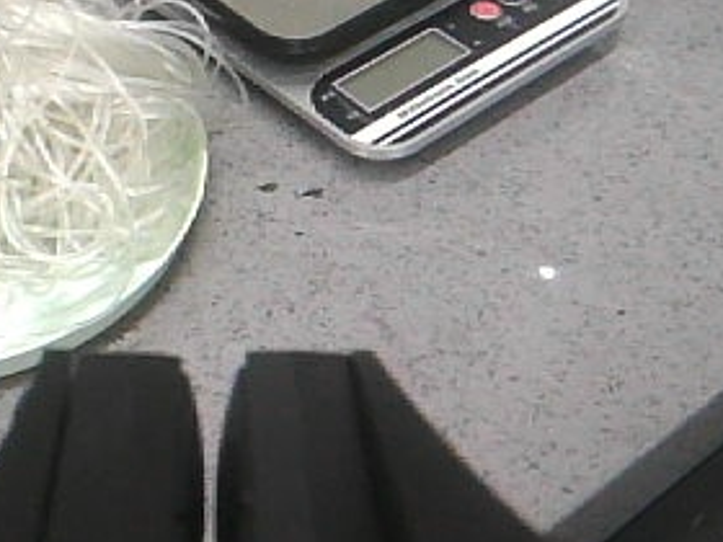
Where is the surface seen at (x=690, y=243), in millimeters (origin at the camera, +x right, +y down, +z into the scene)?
(112, -10, 455)

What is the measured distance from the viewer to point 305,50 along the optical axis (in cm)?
47.9

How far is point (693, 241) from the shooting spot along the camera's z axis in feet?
1.493

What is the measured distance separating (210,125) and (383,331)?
0.123 metres

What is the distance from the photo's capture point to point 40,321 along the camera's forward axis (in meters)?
0.411

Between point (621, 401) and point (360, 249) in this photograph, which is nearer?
point (621, 401)

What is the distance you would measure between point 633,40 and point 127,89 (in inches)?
8.86

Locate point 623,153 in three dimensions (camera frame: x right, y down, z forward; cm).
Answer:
(9.7, -4.4, 48.6)

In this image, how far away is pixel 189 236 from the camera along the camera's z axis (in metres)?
0.453

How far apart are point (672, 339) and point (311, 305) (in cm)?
11.6

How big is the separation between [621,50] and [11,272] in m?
0.264

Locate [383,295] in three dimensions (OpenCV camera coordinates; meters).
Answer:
(0.007, 0.008, 0.436)

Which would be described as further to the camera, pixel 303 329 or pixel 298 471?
pixel 303 329

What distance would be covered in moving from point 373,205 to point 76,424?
14.44 inches

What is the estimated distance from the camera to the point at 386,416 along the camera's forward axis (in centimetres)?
10.4

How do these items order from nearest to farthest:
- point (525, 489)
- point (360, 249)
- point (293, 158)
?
point (525, 489) < point (360, 249) < point (293, 158)

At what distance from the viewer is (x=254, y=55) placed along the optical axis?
1.613 ft

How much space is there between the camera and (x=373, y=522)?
0.095 metres

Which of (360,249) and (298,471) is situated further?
(360,249)

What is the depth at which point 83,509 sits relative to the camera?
0.091 m

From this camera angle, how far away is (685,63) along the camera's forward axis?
524mm

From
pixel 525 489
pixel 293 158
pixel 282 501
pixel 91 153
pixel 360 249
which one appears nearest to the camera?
pixel 282 501

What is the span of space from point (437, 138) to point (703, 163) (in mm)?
98
